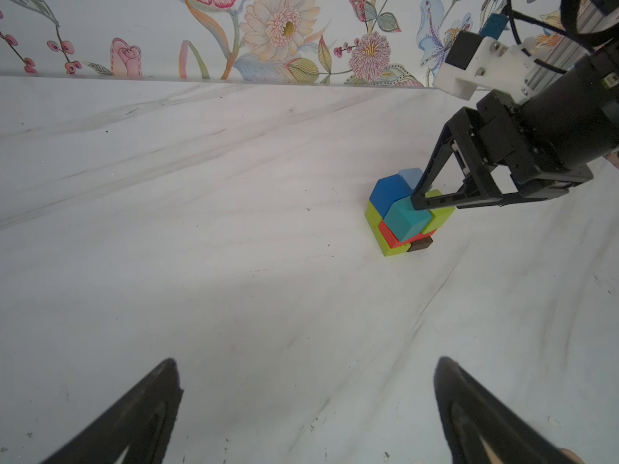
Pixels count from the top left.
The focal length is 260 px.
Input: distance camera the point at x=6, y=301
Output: approx. 22.1 cm
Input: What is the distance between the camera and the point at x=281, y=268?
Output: approx. 27.7 cm
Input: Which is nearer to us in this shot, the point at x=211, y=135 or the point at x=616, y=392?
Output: the point at x=616, y=392
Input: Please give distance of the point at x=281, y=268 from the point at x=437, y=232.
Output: approx. 20.7 cm
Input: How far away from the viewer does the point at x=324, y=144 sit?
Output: approx. 40.2 cm
